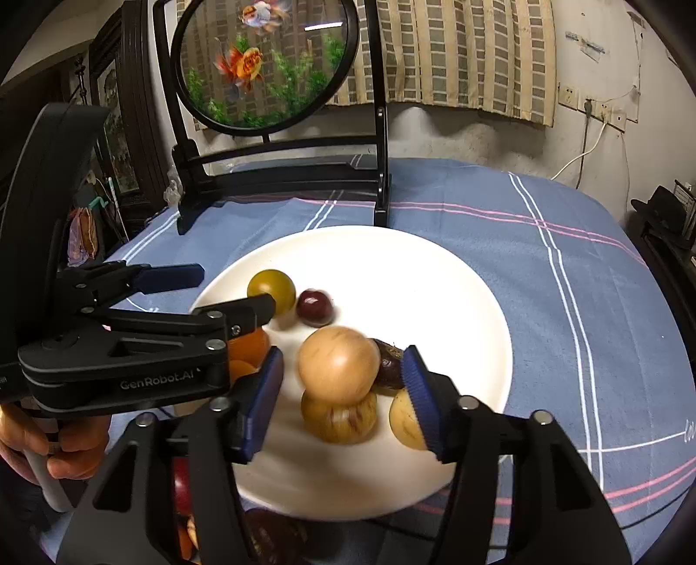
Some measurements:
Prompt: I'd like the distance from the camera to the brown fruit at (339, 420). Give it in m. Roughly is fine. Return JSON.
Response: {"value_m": 0.13}

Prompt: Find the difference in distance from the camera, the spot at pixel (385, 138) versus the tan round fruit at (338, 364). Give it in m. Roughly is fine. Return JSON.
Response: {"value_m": 0.18}

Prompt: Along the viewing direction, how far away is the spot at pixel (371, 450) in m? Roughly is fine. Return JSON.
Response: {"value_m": 0.14}

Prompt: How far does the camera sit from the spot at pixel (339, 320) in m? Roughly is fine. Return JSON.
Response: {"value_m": 0.22}

